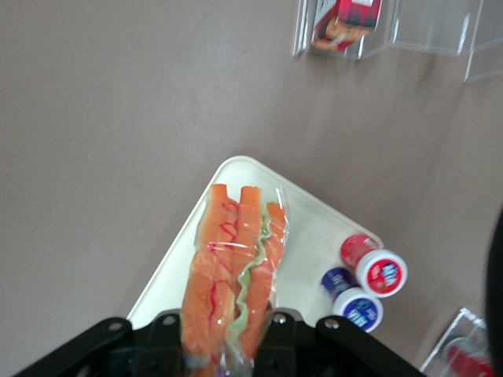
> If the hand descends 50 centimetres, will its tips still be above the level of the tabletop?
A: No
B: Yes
A
